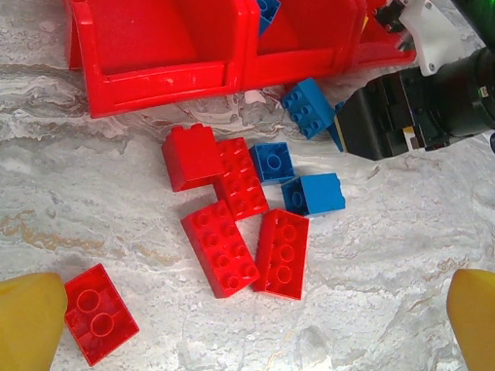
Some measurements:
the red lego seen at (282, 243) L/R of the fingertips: right
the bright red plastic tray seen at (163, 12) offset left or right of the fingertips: left by 8.3cm
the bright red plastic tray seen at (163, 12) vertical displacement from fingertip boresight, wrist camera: up by 3.5cm
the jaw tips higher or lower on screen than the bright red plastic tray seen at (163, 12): lower
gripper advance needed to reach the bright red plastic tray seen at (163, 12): 29.5cm
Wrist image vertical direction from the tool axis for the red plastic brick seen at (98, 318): down
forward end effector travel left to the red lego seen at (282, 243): 16.5cm
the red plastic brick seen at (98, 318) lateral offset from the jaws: left by 9.1cm
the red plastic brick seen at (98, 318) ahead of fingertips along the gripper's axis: 8.9cm
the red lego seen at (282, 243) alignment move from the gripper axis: right by 2.2cm, then down by 12.0cm
